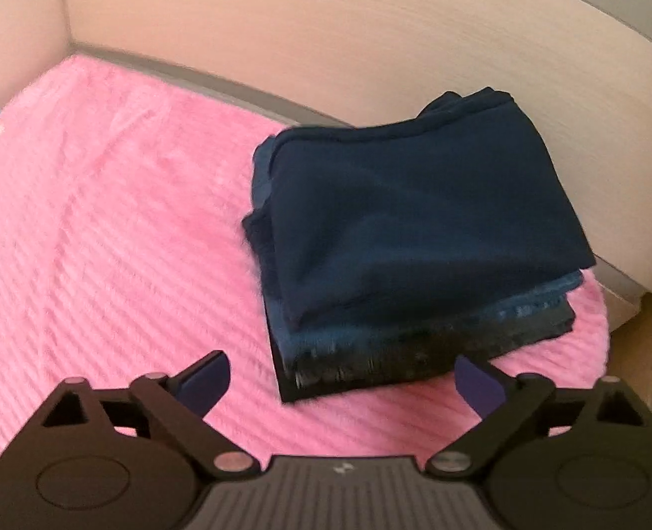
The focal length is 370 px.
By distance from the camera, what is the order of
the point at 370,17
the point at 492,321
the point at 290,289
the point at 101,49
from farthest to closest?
the point at 101,49
the point at 370,17
the point at 492,321
the point at 290,289

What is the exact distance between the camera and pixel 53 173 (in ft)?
1.582

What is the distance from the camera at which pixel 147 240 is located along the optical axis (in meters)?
0.415

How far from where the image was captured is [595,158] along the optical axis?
0.374 metres

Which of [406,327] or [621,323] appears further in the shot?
[621,323]

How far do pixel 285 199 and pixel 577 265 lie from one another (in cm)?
28.5

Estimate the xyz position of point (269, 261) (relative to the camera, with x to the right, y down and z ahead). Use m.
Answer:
(-0.046, -0.003, 0.302)

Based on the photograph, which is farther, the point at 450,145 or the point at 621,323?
the point at 621,323

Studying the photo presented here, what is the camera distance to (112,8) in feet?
2.146

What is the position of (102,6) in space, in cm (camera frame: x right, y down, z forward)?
(-61.5, -69.2, 66.5)

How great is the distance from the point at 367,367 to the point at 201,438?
0.258m

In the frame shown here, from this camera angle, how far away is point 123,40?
0.731 m

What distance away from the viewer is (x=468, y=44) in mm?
379

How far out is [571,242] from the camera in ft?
0.996

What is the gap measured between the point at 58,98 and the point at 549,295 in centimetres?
101.1

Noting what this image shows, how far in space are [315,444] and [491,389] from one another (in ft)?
0.811

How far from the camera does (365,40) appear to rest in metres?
0.454

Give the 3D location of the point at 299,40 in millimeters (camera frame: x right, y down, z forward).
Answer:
(-46, -359, 509)

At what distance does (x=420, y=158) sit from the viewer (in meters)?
0.325

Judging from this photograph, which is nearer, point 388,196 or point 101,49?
point 388,196

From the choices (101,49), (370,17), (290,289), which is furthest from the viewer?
(101,49)

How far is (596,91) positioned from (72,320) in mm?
686

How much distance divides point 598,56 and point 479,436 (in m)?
0.454
